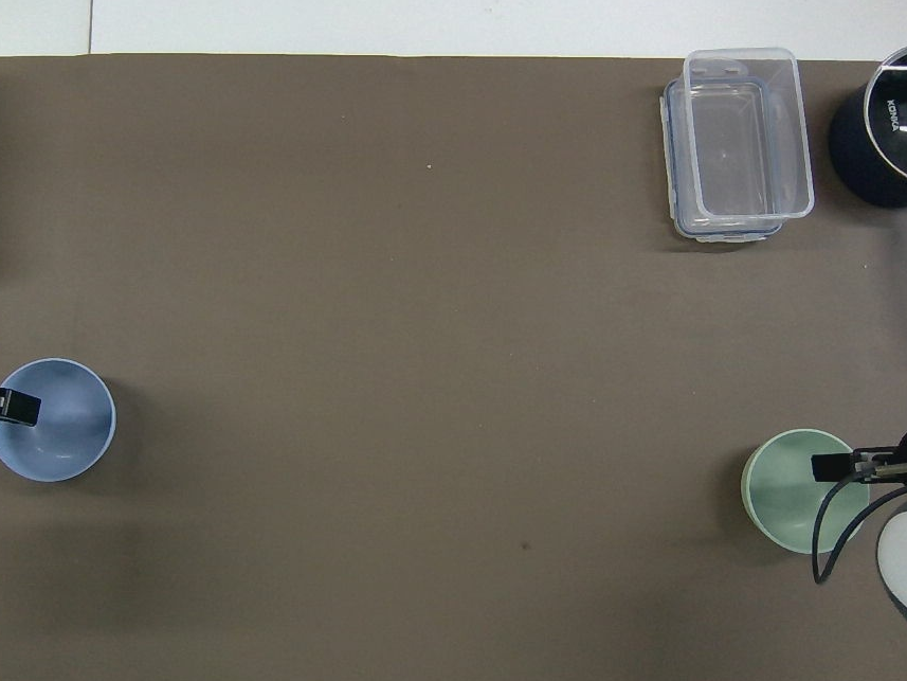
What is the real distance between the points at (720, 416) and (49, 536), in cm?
79.0
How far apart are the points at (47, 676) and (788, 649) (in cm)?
83.3
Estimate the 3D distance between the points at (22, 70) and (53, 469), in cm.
49.7
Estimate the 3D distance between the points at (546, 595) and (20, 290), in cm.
71.7
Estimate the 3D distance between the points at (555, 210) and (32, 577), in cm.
74.3
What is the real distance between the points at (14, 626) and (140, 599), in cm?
14.0
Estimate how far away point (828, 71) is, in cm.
89.7
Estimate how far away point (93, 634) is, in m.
0.818
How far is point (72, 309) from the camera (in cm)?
86.1
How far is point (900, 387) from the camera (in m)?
0.849
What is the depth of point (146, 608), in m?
0.825
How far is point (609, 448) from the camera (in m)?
0.847
